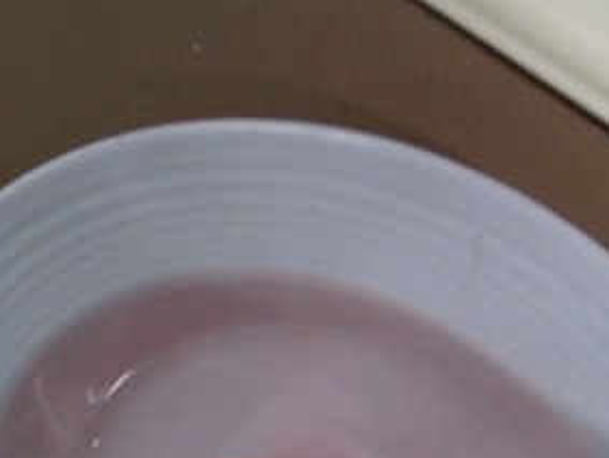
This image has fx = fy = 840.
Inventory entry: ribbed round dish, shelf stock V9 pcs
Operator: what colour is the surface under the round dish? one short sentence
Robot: The surface is brown.
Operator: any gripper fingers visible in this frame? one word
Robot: No
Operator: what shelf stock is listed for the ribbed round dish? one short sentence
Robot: The listed shelf stock is V9 pcs.
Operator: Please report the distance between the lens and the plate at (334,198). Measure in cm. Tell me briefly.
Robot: Depth: 16.5 centimeters.
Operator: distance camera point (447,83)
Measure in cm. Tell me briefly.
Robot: Close to 17.5 centimeters.
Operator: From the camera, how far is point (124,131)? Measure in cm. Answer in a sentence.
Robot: It's about 20.2 centimeters away.
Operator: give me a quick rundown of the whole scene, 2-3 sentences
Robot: A round, pale dish with a ribbed rim and a pinkish, shiny centre fills most of the lower frame. It sits on a plain brown surface, and part of a cream-coloured object with a straight edge shows in the top right corner. The picture is a bit blurry.
